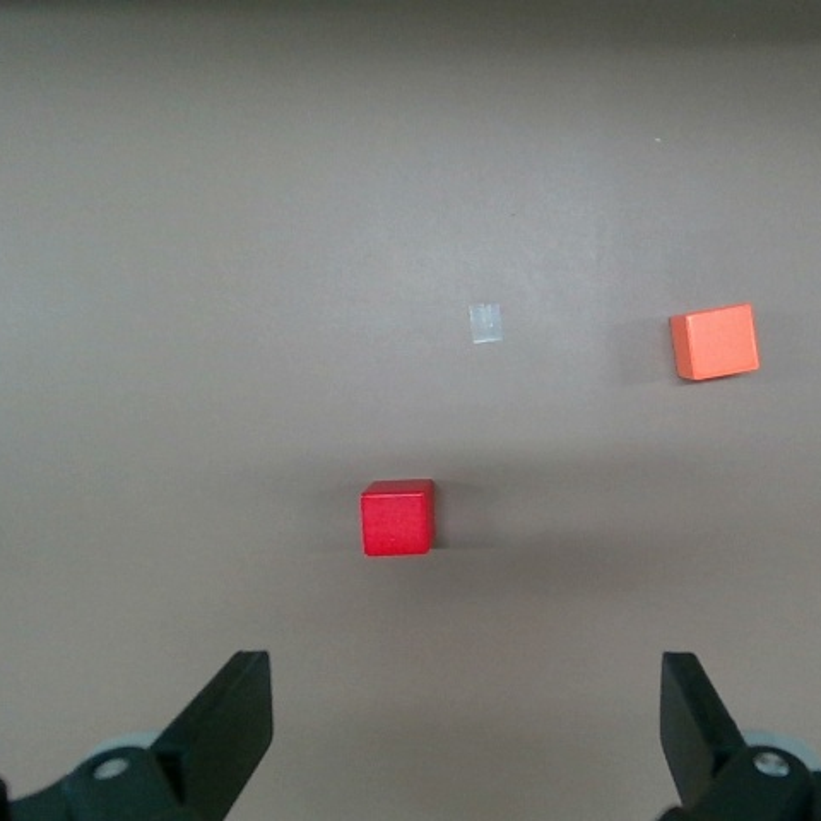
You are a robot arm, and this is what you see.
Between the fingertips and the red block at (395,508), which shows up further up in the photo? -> The red block at (395,508).
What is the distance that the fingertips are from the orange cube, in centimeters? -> ~38.0 cm.
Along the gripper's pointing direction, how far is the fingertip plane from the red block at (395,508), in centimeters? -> ~30.6 cm.
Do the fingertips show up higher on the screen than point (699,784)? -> Yes.
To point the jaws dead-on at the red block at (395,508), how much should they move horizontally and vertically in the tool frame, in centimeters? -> 7.1 cm to the left, 2.9 cm down.
